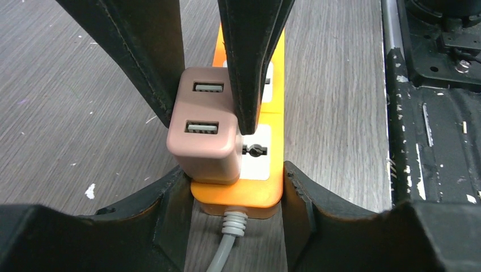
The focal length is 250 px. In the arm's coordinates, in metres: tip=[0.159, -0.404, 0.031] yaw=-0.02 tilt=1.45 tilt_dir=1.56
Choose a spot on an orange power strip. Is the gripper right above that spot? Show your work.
Orange power strip: pixel (251, 196)
Spot straight below the gripper: (236, 166)
Offset right in the image: about 0.008 m
Offset up in the image: about -0.025 m
Image right, in the arm's axes = (cos(yaw), sin(yaw)) = (cos(-0.02), sin(-0.02)) = (1.000, -0.020)
Image up, in the arm's axes = (-sin(yaw), cos(yaw)) = (0.020, 1.000)
Move = offset right * image right + offset up * image up = 0.008 * (1.000, -0.020) + (-0.025) * (0.020, 1.000) = (0.007, -0.025) m
Target = tip + move = (0.159, -0.404) + (0.007, -0.025) = (0.166, -0.429) m
Length of the move = sqrt(0.007^2 + (-0.025)^2) = 0.026 m
Lined up (within 0.02 m)? 0.026 >= 0.02, so no
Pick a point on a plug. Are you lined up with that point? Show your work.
Plug: pixel (204, 137)
Spot straight below the gripper: (236, 166)
Offset right in the image: about -0.008 m
Offset up in the image: about -0.017 m (measured in the arm's xy plane; from this camera angle, the point appears above the landing spot)
Image right, in the arm's axes = (cos(yaw), sin(yaw)) = (cos(-0.02), sin(-0.02)) = (1.000, -0.020)
Image up, in the arm's axes = (-sin(yaw), cos(yaw)) = (0.020, 1.000)
Move = offset right * image right + offset up * image up = -0.008 * (1.000, -0.020) + (-0.017) * (0.020, 1.000) = (-0.008, -0.017) m
Target = tip + move = (0.159, -0.404) + (-0.008, -0.017) = (0.151, -0.421) m
Length of the move = sqrt((-0.008)^2 + (-0.017)^2) = 0.019 m
Lined up (within 0.02 m)? 0.019 < 0.02, so yes
